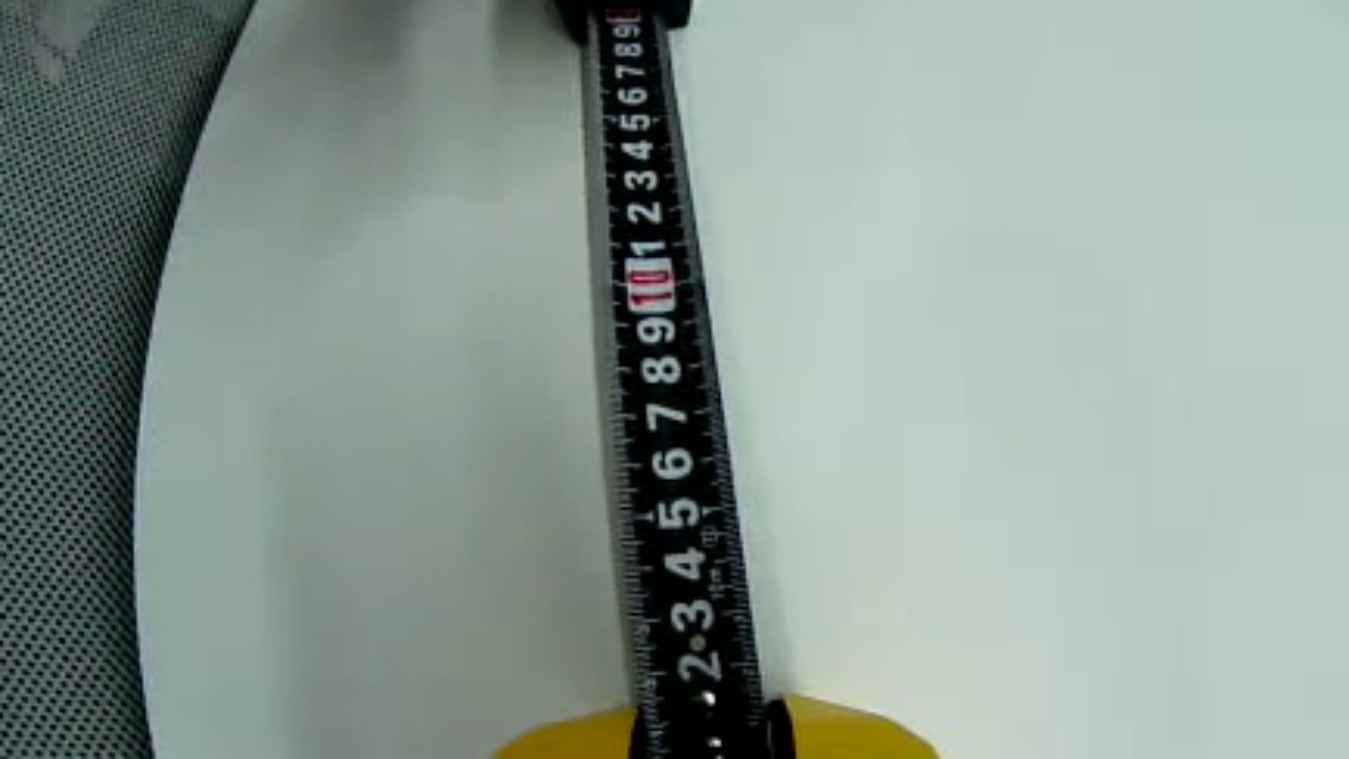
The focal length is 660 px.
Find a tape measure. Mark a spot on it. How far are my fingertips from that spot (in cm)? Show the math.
Where the fingertips would meet: at (739, 696), depth ~ 12.5 cm
Tape measure: at (679, 536), depth ~ 12.2 cm
Ahead = object depth - fingertip depth = 12.2 - 12.5 = -0.3 cm
Right of the fingertips ~ -1.2 cm
Down from the fingertips ~ -3.5 cm
Total distance = sqrt(ahead**2 + right**2 + down**2) = sqrt((-0.3)**2 + (-1.2)**2 + (-3.5)**2) = 3.7 cm
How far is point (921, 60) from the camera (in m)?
0.175
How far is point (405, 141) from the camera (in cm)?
17.5
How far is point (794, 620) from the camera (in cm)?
13.0
